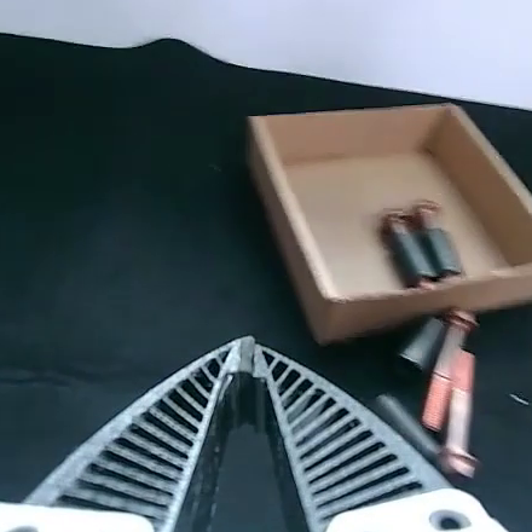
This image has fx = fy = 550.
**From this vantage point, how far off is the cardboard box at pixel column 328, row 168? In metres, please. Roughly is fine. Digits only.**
0.36

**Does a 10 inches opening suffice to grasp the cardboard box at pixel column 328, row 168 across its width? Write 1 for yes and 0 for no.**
1

